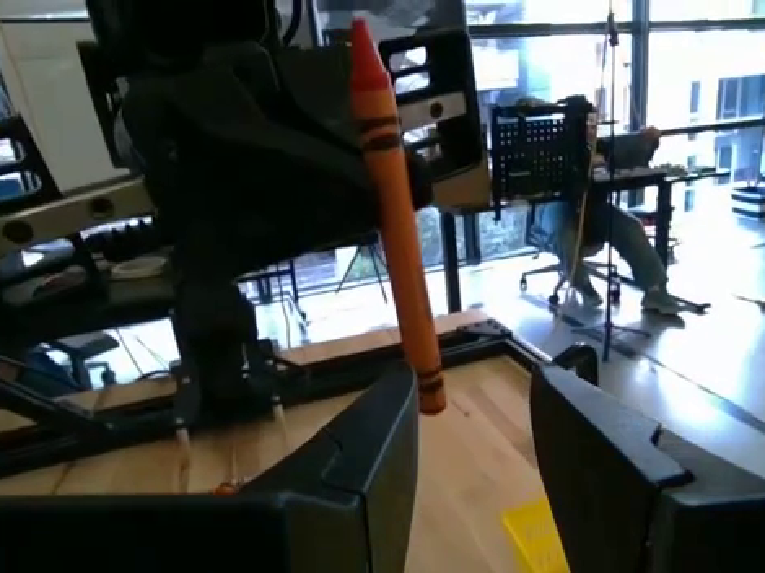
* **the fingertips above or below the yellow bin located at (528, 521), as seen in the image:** above
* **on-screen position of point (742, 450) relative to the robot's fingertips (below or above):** below
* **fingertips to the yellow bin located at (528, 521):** right by 5.6 cm; down by 22.3 cm; forward by 19.2 cm
